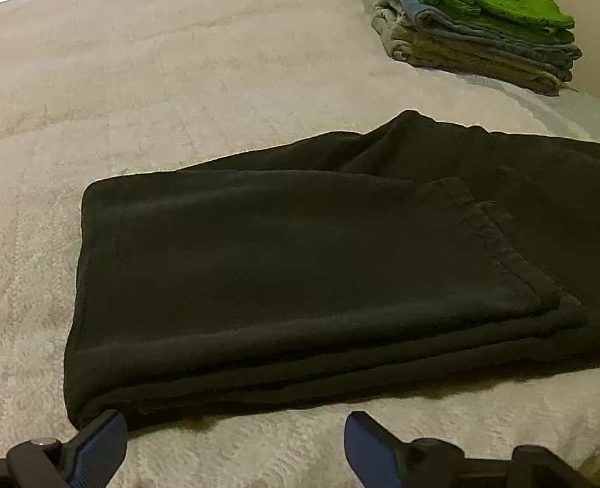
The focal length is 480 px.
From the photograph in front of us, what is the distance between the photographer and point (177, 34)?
67.7 centimetres

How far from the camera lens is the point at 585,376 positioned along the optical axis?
0.783ft

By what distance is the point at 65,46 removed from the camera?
64.2 cm

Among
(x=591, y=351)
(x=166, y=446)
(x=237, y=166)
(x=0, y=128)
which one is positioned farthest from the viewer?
(x=0, y=128)

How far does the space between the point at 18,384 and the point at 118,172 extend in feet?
0.65

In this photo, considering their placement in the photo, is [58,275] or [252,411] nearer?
[252,411]

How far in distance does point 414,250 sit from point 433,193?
0.07 m

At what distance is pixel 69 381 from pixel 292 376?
0.10 meters

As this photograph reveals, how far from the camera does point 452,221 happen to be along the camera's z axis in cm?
30.1

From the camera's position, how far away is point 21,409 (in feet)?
0.62

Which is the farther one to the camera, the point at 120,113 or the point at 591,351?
the point at 120,113

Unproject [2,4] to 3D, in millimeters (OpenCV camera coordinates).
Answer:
(-739, -658, 949)

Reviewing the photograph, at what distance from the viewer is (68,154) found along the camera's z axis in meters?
0.37

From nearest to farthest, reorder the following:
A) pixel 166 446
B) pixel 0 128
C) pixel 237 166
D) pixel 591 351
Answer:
1. pixel 166 446
2. pixel 591 351
3. pixel 237 166
4. pixel 0 128

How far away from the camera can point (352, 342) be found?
21.8 centimetres

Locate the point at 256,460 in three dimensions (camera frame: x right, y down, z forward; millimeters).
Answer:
(-17, 90, 183)

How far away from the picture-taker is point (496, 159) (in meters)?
0.37

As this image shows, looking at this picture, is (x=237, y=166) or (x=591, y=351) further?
(x=237, y=166)

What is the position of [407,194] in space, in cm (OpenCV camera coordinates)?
(7.3, -3.4, 31.6)

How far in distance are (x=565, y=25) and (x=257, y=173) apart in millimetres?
638

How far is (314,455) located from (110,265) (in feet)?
0.48

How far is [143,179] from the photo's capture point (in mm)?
302

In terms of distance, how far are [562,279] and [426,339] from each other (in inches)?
4.65
